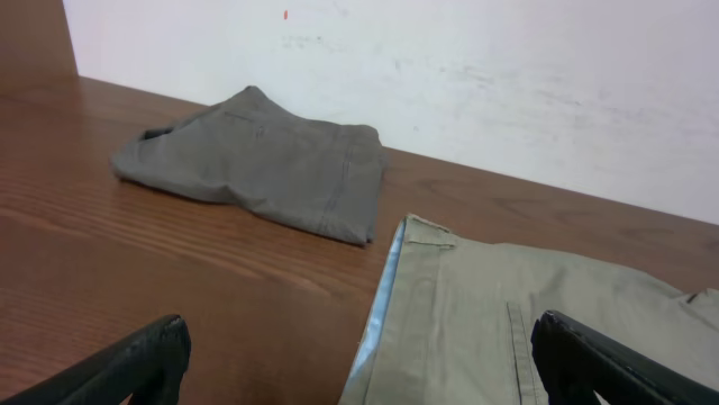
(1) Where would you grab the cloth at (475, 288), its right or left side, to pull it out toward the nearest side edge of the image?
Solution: right
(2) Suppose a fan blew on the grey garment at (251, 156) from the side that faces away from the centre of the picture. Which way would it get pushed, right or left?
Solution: right
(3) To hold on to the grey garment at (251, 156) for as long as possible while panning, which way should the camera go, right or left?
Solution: left
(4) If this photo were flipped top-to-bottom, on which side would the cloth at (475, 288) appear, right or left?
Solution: right
